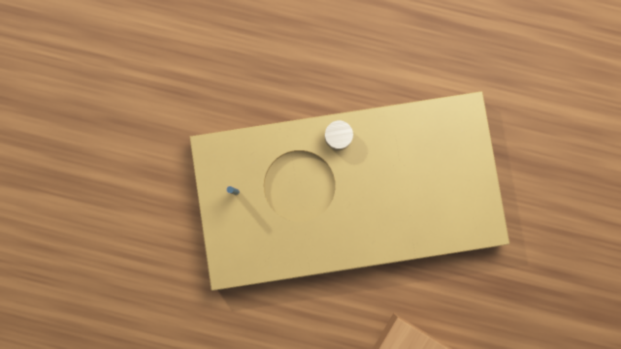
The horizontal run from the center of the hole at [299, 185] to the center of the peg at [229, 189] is 4 cm.
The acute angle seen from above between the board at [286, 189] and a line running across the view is 9°.
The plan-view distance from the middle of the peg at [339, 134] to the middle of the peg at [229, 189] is 8 cm.
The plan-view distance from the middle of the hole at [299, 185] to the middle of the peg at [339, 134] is 4 cm.
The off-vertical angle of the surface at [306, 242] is 90°.
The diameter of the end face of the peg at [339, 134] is 2 cm.
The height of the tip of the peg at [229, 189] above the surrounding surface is 3 cm.
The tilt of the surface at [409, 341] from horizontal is 0°.
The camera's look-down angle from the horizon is 86°.
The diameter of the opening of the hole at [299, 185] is 5 cm.
